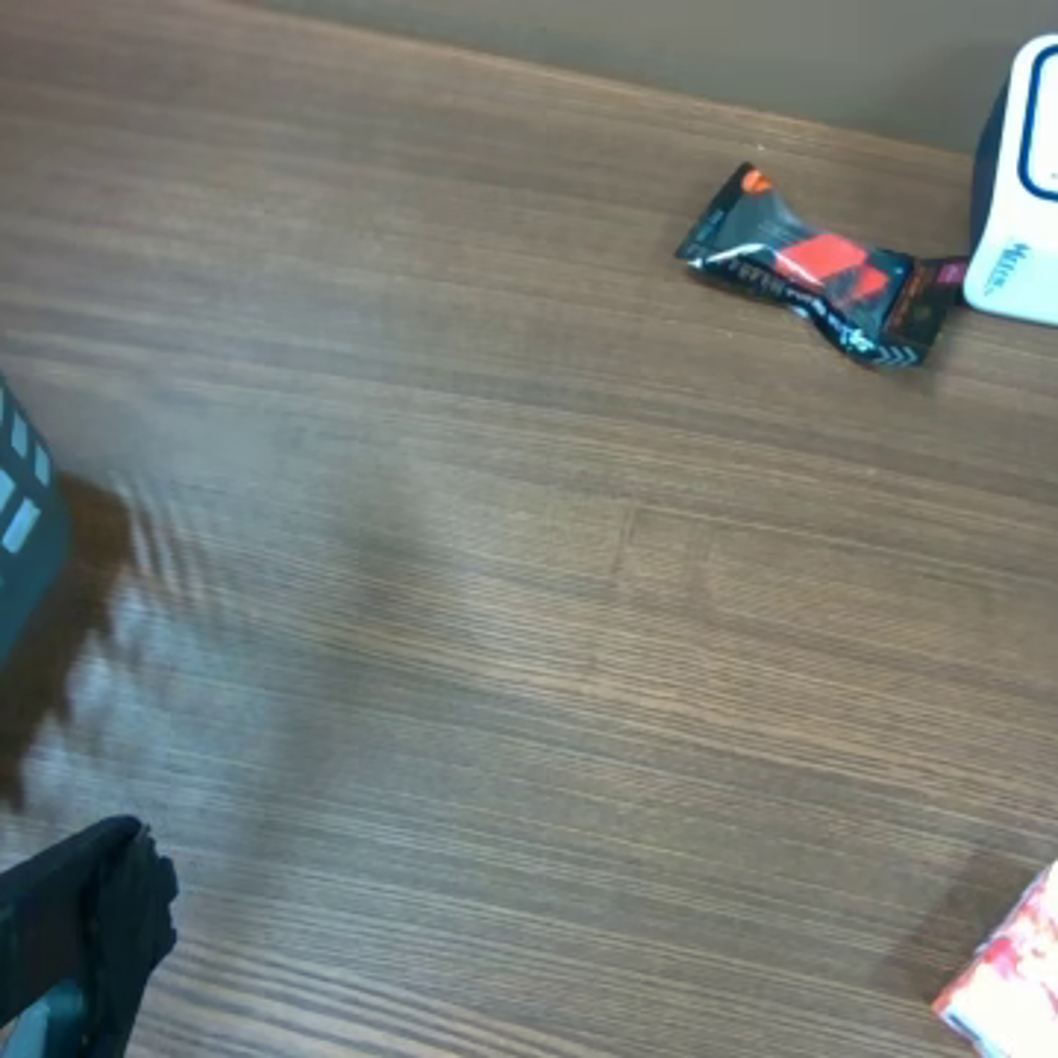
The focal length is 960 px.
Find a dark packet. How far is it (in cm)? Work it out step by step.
Position in the image: (880, 295)
Opposite edges: (701, 217), (940, 324)
Size in the image = √((940 − 701)² + (324 − 217)²) = 262 px
Actual size ≈ 13.7 cm
Depth = focal length × actual size / size in the image = 960 × 13.7 / 262 = 50.2 cm
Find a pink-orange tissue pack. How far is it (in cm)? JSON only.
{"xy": [1041, 1000], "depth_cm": 33.7}
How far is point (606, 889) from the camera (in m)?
0.376
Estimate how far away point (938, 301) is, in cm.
49.6
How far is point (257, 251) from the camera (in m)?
0.506
